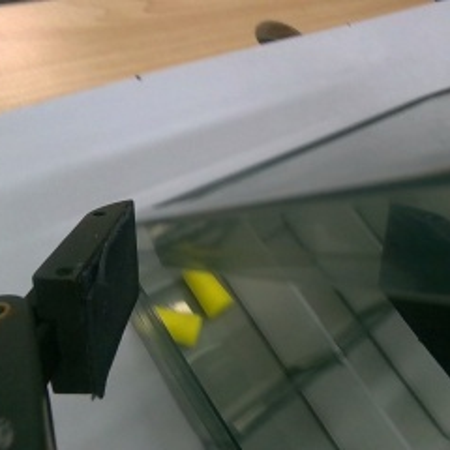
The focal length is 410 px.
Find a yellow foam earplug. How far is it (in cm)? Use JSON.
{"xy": [212, 295], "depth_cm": 17.7}
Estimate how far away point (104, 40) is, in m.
0.273
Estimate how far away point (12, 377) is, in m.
0.054
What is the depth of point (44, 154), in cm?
19.4
